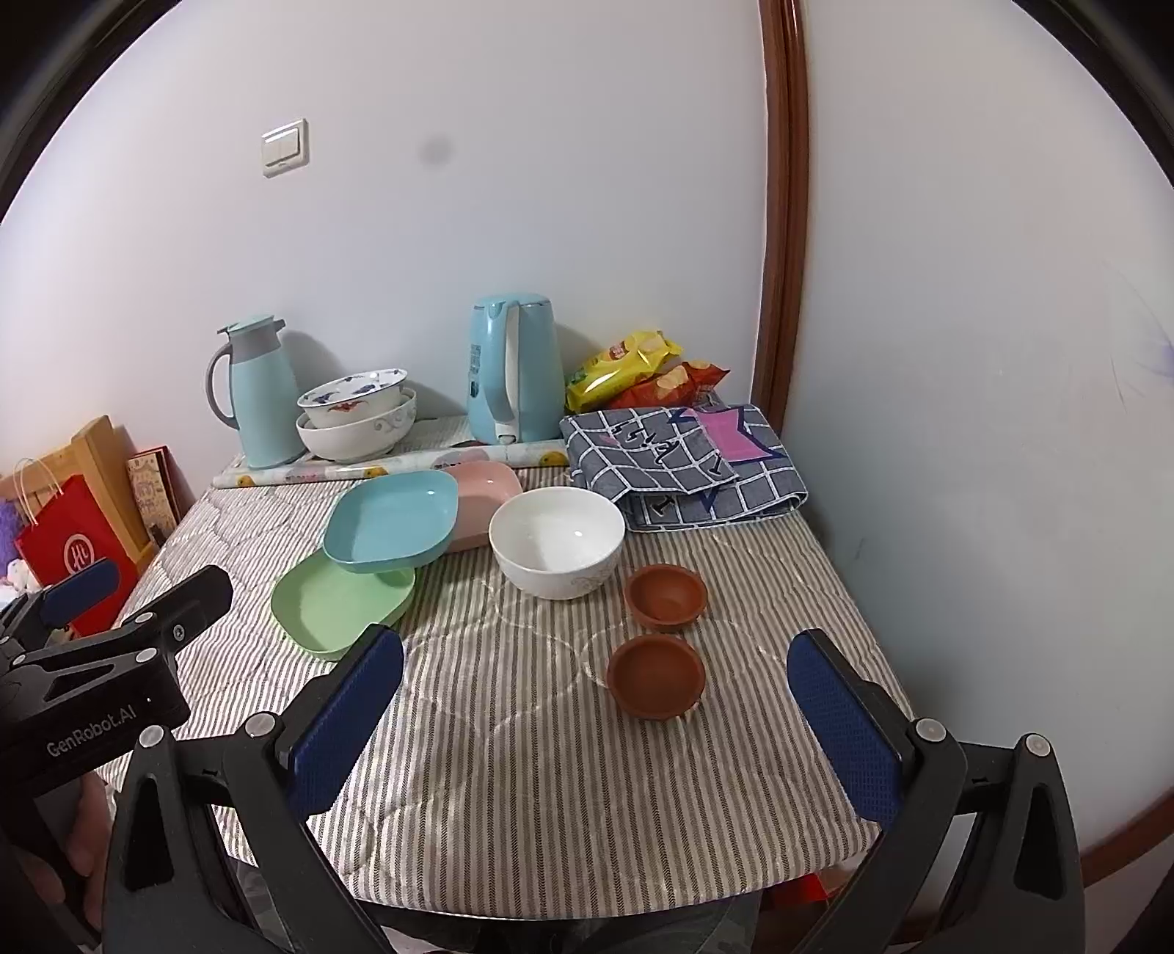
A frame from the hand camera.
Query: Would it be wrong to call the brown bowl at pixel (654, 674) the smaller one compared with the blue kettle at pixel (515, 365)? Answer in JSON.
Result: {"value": "no"}
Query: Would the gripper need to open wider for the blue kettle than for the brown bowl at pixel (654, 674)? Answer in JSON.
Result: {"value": "yes"}
